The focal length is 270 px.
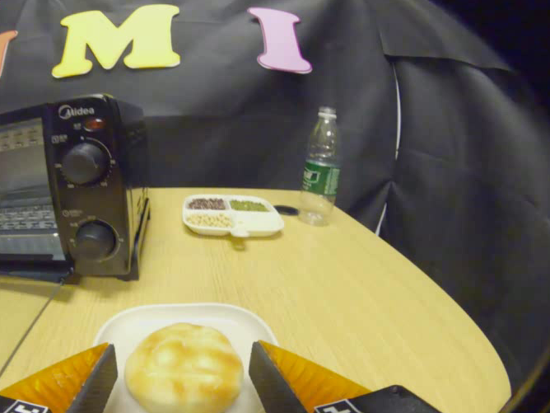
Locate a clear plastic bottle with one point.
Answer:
(319,166)

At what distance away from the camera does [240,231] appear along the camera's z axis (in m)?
0.36

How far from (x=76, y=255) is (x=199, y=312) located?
0.13m

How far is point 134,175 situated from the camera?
0.797 ft

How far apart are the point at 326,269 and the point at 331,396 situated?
0.25 m

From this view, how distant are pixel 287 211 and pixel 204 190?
0.19 metres

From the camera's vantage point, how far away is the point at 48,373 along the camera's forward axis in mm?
60

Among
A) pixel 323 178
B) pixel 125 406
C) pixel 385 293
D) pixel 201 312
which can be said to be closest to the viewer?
pixel 125 406

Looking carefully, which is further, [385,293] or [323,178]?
[323,178]

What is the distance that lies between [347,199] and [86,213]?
813mm

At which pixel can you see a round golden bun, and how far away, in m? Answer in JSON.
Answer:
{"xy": [184, 371], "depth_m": 0.103}

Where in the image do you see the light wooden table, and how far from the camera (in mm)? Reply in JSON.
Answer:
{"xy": [351, 298], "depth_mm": 274}

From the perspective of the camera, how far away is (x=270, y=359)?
4.49 inches

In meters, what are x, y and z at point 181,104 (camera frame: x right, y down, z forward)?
(-0.214, -0.309, 0.607)

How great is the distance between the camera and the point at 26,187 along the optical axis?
0.921ft

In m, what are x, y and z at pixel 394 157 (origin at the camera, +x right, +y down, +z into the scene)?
(0.464, -0.215, 0.899)

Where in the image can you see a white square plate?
(187, 319)

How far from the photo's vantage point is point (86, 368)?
0.08m

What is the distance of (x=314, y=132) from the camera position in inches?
17.44

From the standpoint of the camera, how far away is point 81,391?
0.06m

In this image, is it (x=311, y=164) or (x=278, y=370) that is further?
(x=311, y=164)
